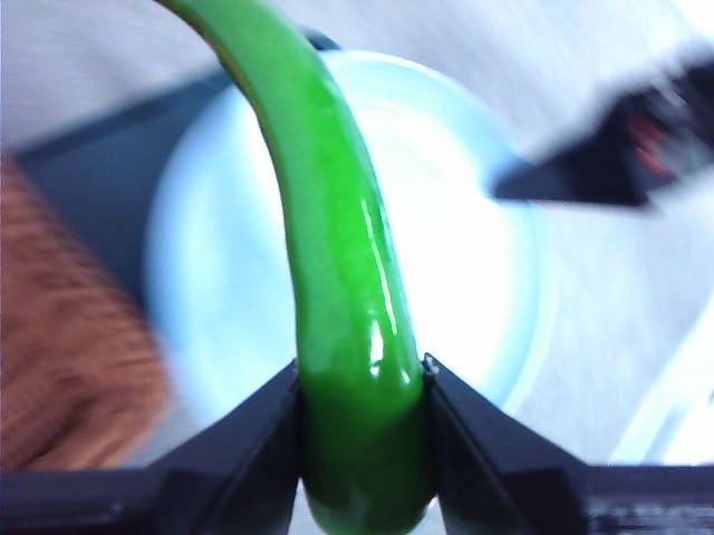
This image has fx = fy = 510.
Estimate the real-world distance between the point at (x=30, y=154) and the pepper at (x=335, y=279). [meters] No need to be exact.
0.31 meters
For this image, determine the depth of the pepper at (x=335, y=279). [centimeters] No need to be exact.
11 centimeters
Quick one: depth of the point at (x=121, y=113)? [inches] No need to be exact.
14 inches
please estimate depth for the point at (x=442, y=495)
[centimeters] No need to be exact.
11 centimeters
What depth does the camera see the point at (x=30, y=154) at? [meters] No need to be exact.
0.32 meters
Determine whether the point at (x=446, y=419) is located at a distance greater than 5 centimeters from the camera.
yes
